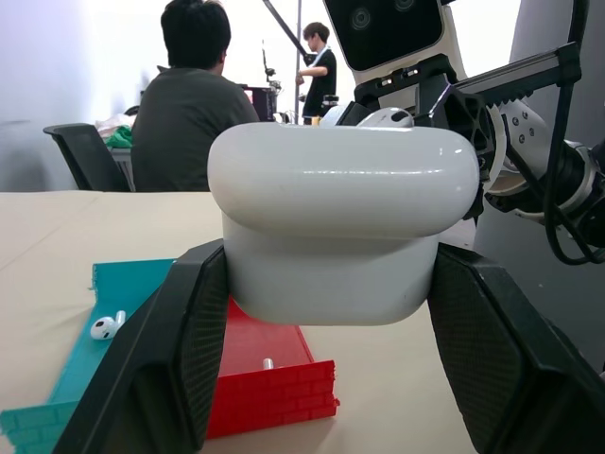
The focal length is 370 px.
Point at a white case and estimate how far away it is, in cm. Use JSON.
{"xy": [342, 219], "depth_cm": 7.2}
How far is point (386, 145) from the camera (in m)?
0.07
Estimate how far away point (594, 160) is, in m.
0.26
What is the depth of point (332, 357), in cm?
25.9
